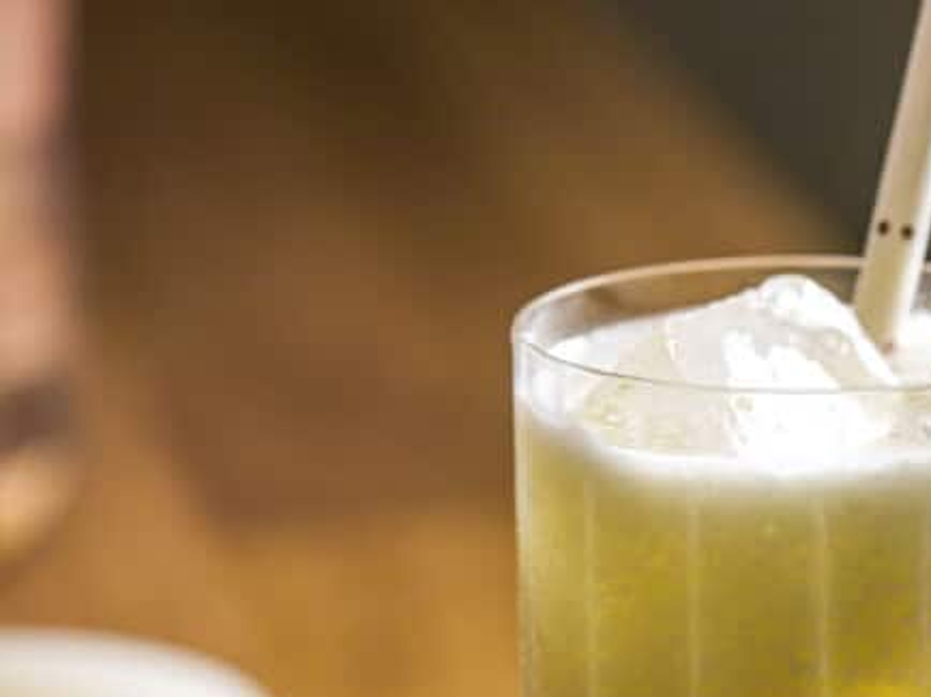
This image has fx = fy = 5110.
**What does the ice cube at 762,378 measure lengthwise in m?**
~0.034 meters

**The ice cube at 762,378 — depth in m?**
~0.531 meters

